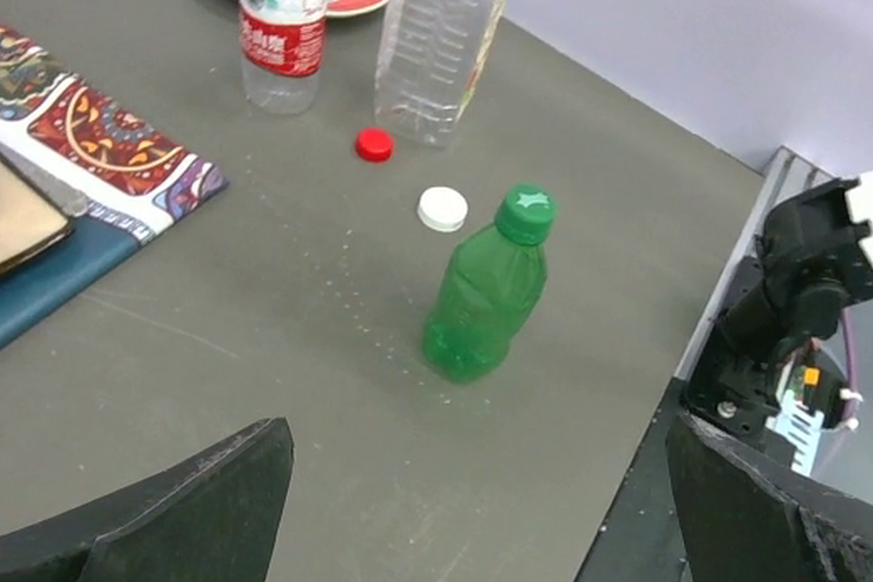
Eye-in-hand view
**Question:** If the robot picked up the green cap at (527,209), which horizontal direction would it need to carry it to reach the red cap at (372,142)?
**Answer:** left

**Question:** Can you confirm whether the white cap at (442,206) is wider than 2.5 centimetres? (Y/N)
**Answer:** Y.

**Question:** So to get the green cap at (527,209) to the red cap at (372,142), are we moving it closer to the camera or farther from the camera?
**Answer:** farther

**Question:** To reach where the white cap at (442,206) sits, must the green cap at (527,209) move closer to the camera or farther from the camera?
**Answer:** farther

